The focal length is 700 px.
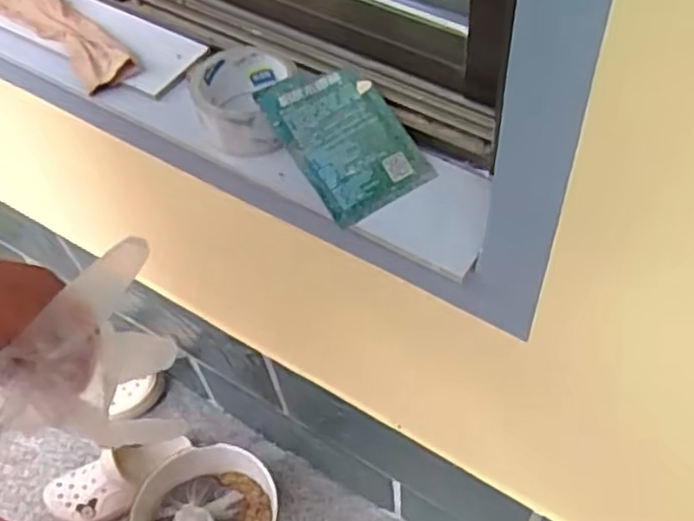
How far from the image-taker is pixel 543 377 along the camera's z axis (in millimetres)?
750

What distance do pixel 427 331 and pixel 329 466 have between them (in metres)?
0.500

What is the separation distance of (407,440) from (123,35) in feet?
1.850

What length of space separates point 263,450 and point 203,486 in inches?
5.54

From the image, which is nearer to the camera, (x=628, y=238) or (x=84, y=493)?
(x=628, y=238)

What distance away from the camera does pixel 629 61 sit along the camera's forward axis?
0.500 metres

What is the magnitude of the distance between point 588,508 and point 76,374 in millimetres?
567

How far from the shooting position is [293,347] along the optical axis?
0.932 meters

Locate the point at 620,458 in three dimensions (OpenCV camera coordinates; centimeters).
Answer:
(30.0, 21.7, 73.3)

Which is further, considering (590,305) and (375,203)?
(590,305)

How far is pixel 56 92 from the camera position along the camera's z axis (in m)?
0.720

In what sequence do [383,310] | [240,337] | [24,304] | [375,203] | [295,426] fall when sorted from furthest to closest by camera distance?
[295,426] > [240,337] > [383,310] > [375,203] > [24,304]

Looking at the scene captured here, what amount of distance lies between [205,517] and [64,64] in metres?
0.730

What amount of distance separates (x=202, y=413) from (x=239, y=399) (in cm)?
12.3

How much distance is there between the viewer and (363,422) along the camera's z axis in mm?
919

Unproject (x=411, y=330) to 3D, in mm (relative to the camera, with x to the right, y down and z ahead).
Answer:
(79, 83, 822)

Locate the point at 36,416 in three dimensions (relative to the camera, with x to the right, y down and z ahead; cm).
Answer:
(-21.2, 10.8, 50.5)

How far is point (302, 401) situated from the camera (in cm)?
101.6

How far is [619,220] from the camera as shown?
62.4cm

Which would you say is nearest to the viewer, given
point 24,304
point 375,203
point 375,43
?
point 24,304

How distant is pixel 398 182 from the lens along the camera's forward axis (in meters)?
0.581

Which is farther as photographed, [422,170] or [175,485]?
[175,485]

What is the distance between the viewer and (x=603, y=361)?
0.713 m
